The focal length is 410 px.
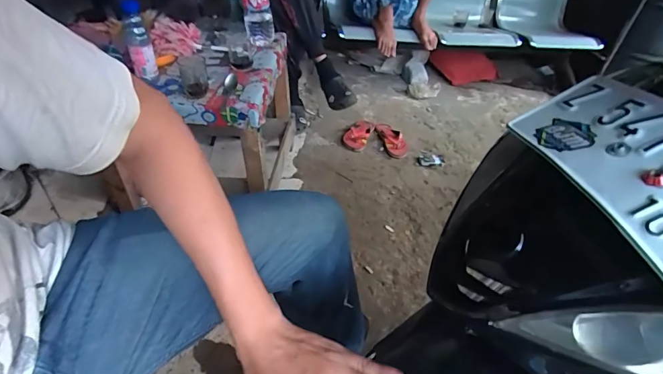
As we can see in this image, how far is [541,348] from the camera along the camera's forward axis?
0.345 m

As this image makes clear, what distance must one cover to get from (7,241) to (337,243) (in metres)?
0.416

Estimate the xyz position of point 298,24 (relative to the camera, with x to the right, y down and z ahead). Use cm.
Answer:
(-12.3, -60.5, 152.7)

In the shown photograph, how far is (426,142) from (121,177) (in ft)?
4.223

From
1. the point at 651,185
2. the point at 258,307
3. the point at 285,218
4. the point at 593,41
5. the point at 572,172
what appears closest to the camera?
the point at 651,185

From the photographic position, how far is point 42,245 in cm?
48.1

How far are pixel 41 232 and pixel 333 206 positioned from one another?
1.275ft

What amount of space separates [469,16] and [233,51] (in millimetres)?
1656

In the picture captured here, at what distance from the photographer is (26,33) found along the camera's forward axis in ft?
0.864

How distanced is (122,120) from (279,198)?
298 millimetres

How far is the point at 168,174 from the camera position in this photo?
40.4cm

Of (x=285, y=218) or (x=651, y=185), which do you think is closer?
(x=651, y=185)

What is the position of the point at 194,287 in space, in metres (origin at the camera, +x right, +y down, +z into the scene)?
(-0.170, 0.125, 0.509)

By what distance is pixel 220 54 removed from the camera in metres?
1.231

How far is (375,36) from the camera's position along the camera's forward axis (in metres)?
1.818

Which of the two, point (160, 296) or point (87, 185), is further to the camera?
point (87, 185)

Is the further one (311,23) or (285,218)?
(311,23)

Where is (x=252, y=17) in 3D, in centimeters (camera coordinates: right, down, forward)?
(-23.9, -51.3, 124.5)

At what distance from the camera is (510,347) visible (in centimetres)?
37.2

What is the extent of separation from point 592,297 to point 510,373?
0.205 metres

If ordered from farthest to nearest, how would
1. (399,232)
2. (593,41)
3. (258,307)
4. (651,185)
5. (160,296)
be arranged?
(593,41)
(399,232)
(160,296)
(258,307)
(651,185)

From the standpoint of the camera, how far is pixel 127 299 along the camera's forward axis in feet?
1.523

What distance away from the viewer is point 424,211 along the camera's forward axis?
1.498 meters
